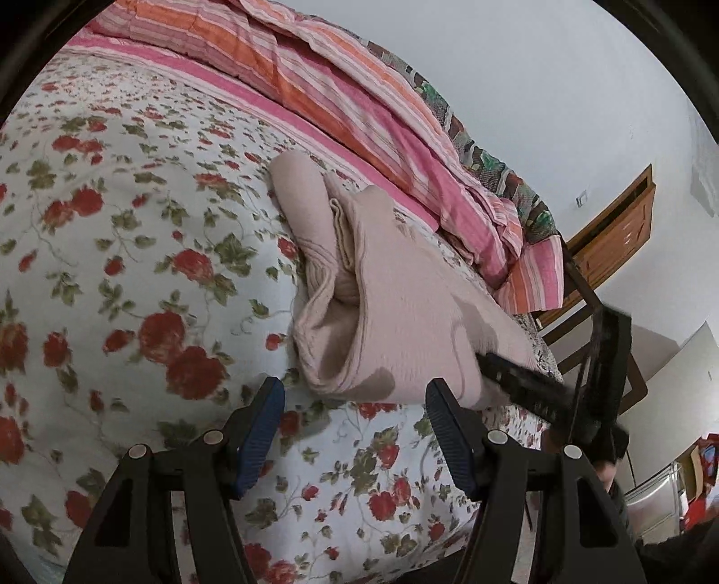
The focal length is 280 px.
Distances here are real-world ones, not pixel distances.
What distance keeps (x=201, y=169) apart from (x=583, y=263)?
6.571 feet

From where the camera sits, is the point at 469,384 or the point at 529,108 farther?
the point at 529,108

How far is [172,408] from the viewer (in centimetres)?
8.2

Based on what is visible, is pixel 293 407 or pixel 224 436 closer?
pixel 224 436

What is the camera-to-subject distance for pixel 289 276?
0.491 feet

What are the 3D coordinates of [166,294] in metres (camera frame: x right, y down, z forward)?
(-0.078, -0.007, 0.094)

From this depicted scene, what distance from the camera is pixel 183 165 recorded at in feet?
0.443

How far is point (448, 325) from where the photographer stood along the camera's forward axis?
0.204 meters

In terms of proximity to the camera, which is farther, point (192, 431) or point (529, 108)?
point (529, 108)

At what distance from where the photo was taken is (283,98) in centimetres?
36.1

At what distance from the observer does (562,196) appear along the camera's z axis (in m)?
1.010

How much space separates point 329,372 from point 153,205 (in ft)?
0.403

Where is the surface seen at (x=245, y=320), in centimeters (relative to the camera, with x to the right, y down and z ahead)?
(-5.0, 0.4, 11.8)

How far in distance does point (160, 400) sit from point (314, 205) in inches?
5.76

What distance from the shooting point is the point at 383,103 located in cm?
40.4

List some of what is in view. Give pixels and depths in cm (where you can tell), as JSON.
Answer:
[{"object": "floral bedsheet", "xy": [112, 232]}, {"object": "pale pink ribbed sweater", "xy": [396, 305]}, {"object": "wooden chair", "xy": [581, 281], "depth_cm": 71.1}]

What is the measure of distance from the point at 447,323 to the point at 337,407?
0.113 meters

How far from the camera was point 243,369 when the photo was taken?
0.353 ft
